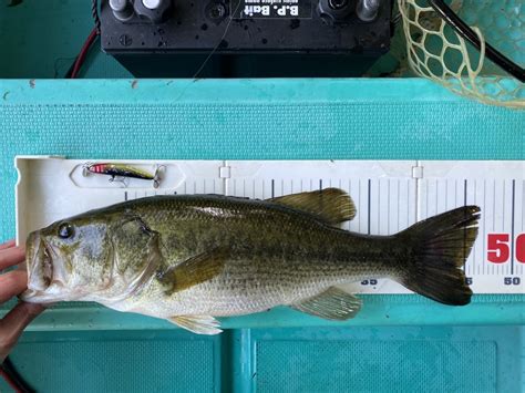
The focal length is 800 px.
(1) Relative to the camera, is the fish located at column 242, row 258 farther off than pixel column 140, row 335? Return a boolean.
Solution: false
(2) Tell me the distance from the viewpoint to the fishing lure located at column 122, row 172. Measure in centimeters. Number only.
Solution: 87.1
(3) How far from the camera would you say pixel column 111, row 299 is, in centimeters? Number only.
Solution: 78.5
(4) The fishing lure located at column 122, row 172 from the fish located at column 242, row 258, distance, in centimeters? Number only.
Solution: 17.9
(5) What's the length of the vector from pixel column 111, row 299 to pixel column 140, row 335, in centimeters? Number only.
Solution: 22.5
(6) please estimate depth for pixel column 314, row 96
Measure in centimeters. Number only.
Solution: 88.6
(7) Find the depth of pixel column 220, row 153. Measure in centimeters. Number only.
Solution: 89.0
